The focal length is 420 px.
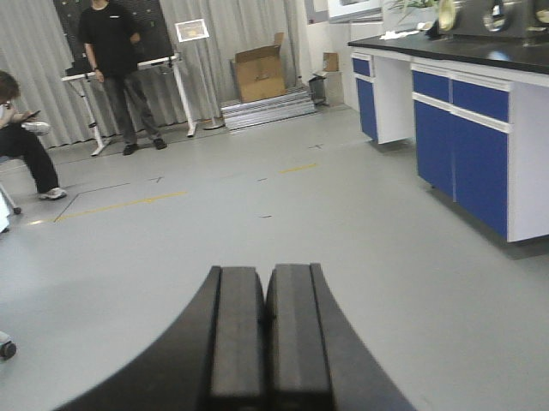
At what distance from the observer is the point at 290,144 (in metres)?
3.653

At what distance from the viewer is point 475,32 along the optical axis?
70.87 inches

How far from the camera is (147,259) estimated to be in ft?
7.123

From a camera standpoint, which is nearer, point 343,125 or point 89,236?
point 89,236

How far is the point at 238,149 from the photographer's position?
380.2 cm

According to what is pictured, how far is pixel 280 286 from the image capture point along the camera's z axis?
105mm

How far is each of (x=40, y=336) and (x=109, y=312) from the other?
270 mm

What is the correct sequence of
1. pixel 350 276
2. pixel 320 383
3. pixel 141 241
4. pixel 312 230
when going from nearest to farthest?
pixel 320 383, pixel 350 276, pixel 312 230, pixel 141 241

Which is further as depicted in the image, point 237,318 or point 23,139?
point 23,139

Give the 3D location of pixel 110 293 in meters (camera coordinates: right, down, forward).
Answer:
(-0.698, 0.483, 1.930)

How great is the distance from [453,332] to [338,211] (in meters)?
1.011

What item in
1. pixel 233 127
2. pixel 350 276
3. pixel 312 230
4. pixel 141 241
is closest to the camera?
pixel 350 276

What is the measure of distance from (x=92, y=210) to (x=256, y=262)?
159.1 cm

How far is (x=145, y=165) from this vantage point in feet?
12.637

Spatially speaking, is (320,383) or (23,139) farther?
(23,139)

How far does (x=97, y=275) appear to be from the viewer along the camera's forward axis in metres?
2.109

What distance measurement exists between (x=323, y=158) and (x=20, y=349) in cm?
220.0

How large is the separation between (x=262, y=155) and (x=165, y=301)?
190.4 centimetres

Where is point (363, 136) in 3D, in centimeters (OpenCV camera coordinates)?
(80.9, -41.4, 347.6)

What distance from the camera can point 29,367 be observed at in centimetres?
155.9

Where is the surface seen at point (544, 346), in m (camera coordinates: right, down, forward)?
(0.801, 0.458, 1.219)

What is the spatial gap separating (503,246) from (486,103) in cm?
58.3

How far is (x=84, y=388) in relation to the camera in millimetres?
1410
